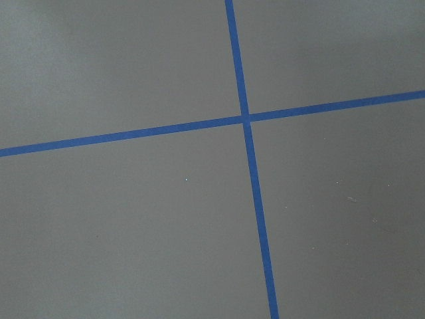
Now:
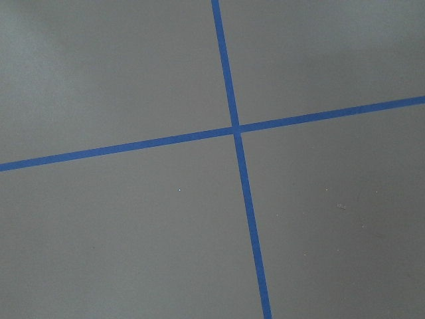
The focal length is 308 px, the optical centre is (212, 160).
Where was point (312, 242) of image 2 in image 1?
[321, 235]
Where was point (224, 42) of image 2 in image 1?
[235, 29]
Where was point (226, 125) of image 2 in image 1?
[235, 113]
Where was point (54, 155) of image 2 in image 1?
[57, 140]
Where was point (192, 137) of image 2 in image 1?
[200, 126]
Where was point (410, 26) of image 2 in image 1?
out of view
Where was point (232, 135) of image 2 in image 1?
[241, 125]
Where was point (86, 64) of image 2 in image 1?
[92, 48]
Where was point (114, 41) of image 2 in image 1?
[122, 25]
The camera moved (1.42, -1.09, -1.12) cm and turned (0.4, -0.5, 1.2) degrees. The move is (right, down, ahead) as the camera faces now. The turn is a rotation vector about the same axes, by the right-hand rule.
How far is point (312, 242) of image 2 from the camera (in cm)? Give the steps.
Match in image 1: (321, 235)
Lens distortion: small
Corrected for the turn = (321, 235) rotated by (-0.4, 0.5, -1.2) degrees = (326, 235)
Parallax in x = 326 - 312 = 14 px
Pixels from centre = 326 - 212 = 114 px
Depth = (focal length * move right - pixels from centre * move ahead) / parallax = (308 * 1.42 - 114 * (-1.12)) / 14 = (437.36 - (-127.68)) / 14 = 565.04 / 14 = 40.4 cm
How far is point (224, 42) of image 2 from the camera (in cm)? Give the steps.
Match in image 1: (235, 29)
Lens distortion: small
Corrected for the turn = (235, 29) rotated by (-0.4, 0.5, -1.2) degrees = (235, 31)
Parallax in x = 235 - 224 = 11 px
Pixels from centre = 235 - 212 = 23 px
Depth = (focal length * move right - pixels from centre * move ahead) / parallax = (308 * 1.42 - 23 * (-1.12)) / 11 = (437.36 - (-25.76)) / 11 = 463.12 / 11 = 42.1 cm
